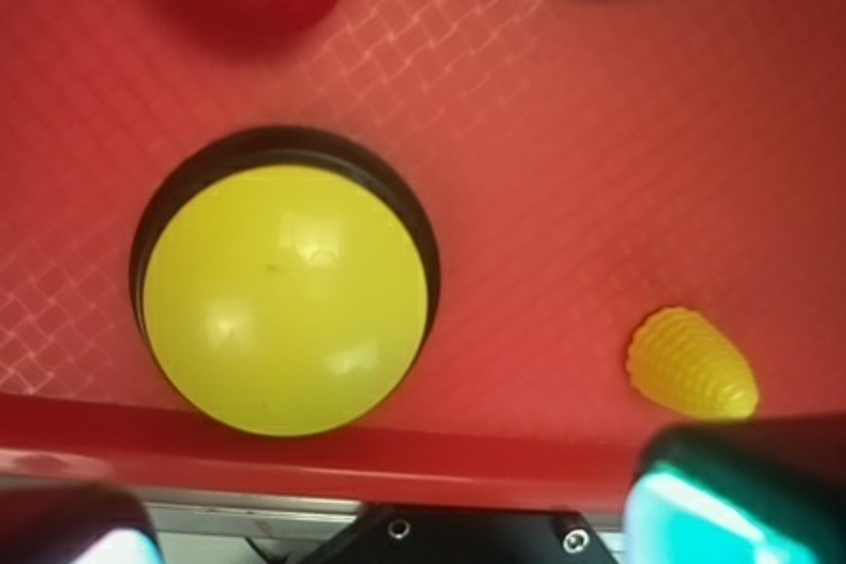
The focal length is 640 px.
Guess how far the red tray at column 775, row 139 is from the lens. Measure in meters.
0.194
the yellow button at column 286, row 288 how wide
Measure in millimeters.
68
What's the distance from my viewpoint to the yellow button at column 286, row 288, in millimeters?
148
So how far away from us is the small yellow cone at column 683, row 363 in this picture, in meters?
0.182
